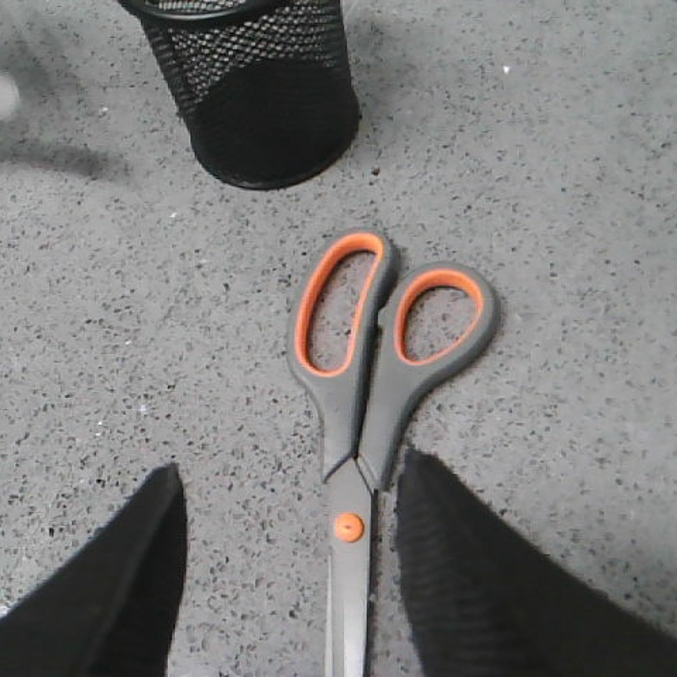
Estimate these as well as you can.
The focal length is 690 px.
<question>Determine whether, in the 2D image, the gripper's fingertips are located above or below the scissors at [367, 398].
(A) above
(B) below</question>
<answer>B</answer>
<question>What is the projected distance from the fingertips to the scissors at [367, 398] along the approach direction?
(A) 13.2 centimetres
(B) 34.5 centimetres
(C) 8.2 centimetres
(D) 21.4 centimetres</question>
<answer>A</answer>
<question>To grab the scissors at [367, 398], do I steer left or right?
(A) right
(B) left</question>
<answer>A</answer>
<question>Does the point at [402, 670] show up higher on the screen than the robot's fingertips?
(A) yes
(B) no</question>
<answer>B</answer>
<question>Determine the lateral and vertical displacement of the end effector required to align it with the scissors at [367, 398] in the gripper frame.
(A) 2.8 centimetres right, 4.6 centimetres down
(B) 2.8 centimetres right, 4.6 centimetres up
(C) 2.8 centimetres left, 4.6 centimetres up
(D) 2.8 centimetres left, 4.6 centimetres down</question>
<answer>A</answer>
